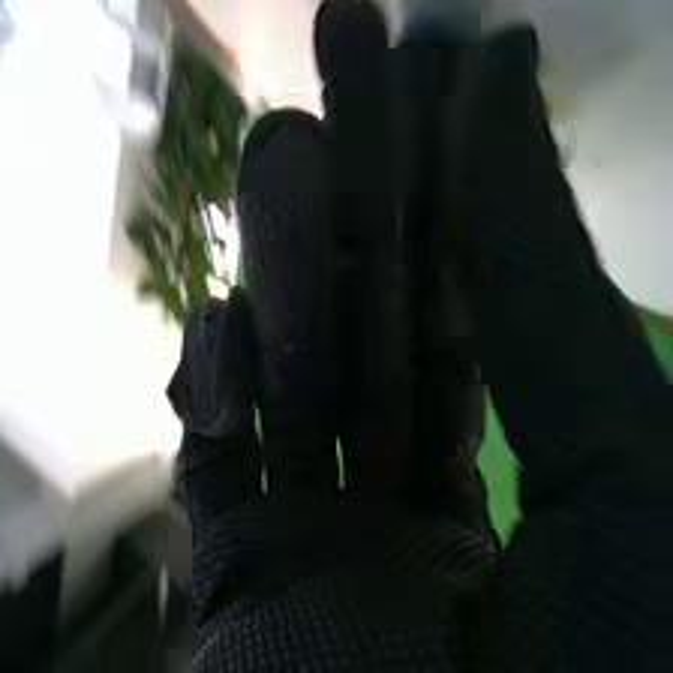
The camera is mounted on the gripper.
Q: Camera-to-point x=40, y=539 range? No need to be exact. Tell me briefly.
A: About 2.4 m from the camera.
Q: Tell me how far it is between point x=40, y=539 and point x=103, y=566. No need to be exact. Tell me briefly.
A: roughly 0.5 m
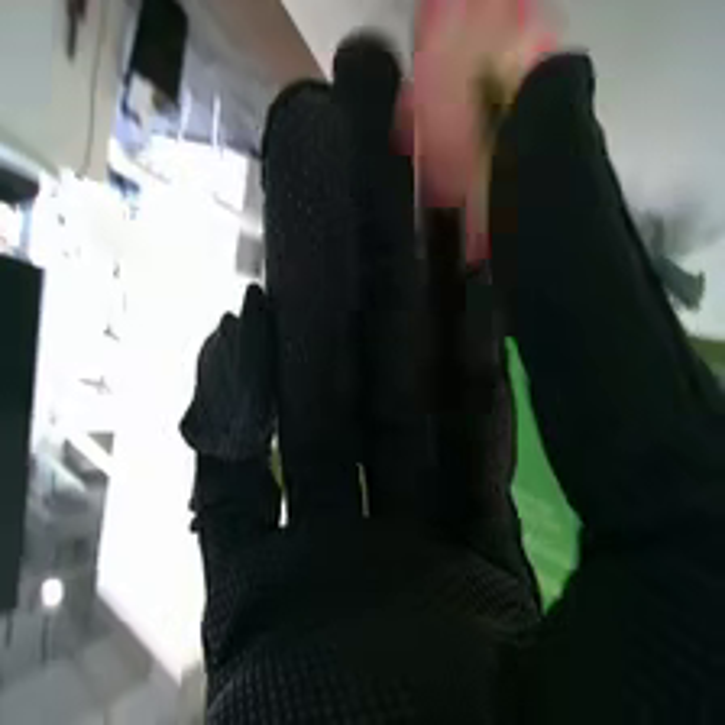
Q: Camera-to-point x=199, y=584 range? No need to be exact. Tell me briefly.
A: About 2.7 m from the camera.
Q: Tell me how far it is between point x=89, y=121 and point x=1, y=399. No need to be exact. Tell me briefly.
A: roughly 1.3 m
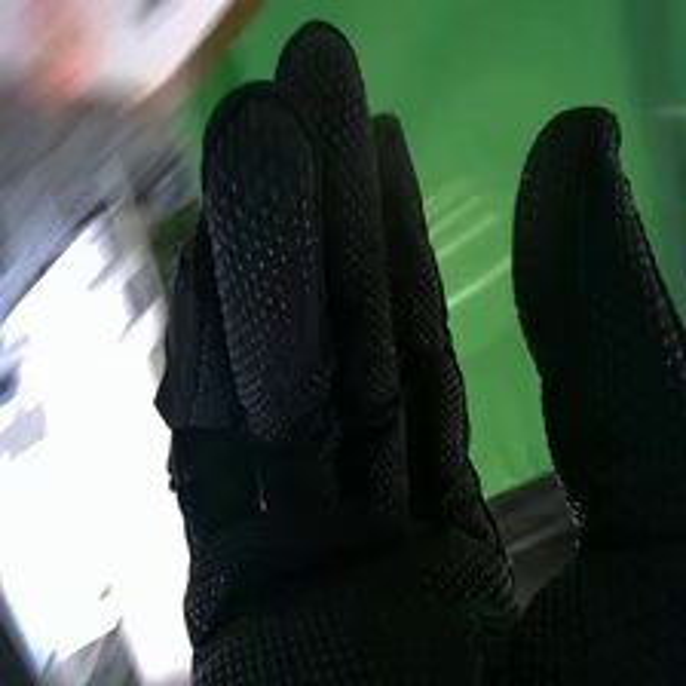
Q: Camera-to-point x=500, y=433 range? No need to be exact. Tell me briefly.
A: About 1.3 m from the camera.
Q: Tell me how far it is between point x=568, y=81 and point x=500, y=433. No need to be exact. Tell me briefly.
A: roughly 0.7 m
